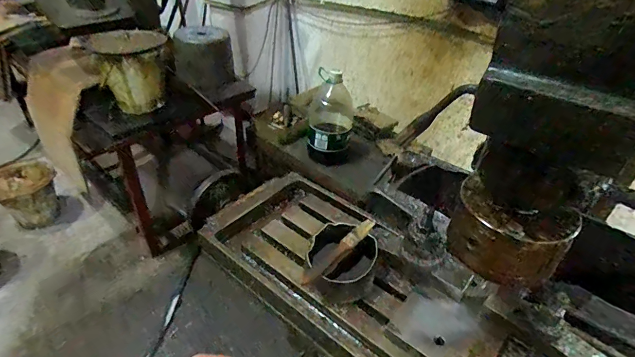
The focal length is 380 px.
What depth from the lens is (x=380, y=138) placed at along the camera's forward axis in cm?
177.8

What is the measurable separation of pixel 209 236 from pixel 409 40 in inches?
55.87

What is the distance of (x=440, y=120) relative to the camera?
5.995 feet

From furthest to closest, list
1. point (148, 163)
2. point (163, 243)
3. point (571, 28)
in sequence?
point (148, 163) > point (163, 243) > point (571, 28)

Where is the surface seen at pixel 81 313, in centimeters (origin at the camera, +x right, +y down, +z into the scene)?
(-89.9, 51.4, 144.9)

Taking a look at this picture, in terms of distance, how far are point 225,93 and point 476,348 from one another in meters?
1.449

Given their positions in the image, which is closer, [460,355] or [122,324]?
[460,355]

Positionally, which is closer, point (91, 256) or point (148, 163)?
point (91, 256)

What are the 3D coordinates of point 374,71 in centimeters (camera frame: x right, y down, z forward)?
(28.9, -54.3, 192.4)

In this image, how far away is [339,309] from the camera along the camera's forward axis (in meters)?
0.534

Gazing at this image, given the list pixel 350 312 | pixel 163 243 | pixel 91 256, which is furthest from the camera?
pixel 163 243

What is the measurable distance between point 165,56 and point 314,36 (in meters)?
1.016

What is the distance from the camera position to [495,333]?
1.620 ft

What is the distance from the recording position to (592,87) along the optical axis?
11.16 inches

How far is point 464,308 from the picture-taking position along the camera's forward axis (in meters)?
0.527

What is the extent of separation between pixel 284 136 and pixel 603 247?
1340mm

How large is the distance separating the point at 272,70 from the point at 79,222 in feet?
4.382

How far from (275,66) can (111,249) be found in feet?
4.434

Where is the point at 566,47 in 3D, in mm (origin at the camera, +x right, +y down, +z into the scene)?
(186, -98, 284)

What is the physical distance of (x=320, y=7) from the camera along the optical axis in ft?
6.952

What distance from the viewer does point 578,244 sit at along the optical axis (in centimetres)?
71.2

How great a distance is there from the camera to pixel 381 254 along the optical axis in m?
0.582
